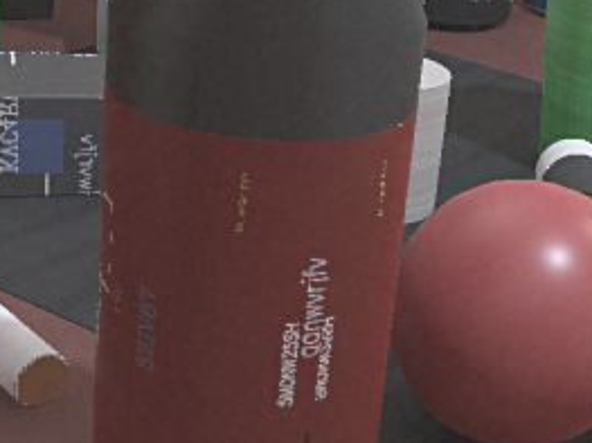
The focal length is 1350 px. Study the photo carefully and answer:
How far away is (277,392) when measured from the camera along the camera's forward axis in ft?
0.874

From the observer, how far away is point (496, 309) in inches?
11.93

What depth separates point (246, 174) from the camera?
0.810ft

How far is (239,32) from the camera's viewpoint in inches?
9.36

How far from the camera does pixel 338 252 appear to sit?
0.258 m

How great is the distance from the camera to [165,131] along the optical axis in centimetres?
24.9
